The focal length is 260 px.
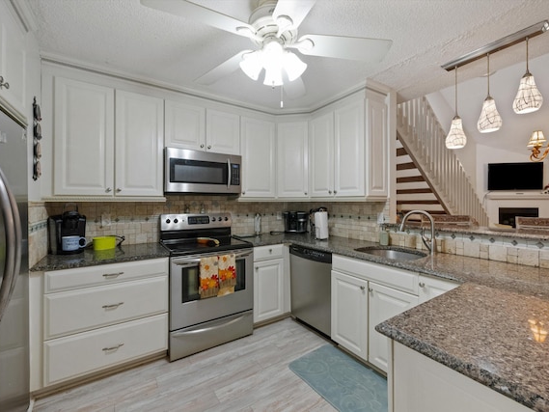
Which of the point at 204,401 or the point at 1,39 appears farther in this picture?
the point at 204,401

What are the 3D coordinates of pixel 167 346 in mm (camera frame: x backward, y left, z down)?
(-2085, 847, 1116)

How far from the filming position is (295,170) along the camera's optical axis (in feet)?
9.84

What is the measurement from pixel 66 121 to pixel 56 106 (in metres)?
0.11

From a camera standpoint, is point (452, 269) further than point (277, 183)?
No

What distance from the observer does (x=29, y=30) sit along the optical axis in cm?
158

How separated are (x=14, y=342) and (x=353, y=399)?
194 centimetres

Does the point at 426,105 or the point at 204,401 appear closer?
the point at 204,401

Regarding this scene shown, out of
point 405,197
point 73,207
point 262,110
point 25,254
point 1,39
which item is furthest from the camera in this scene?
point 405,197

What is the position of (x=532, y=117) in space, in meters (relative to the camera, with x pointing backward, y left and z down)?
(-4.86, -4.88, -1.68)

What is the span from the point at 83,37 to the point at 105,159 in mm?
838

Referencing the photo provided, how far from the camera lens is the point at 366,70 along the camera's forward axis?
2.15m

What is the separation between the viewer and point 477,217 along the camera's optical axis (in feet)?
15.4

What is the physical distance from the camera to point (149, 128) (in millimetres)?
2299

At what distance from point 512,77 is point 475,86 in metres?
0.46

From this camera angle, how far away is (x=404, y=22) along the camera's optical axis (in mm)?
1563

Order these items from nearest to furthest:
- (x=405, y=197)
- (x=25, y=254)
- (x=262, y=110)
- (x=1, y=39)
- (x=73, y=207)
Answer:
1. (x=1, y=39)
2. (x=25, y=254)
3. (x=73, y=207)
4. (x=262, y=110)
5. (x=405, y=197)

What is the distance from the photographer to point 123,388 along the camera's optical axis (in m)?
1.81

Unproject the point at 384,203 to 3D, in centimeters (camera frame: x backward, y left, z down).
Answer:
(-255, -108, -3)

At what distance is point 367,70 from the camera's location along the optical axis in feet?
7.06

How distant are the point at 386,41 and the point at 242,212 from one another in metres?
2.26

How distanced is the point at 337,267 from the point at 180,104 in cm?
205

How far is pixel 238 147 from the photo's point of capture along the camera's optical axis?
2782 millimetres
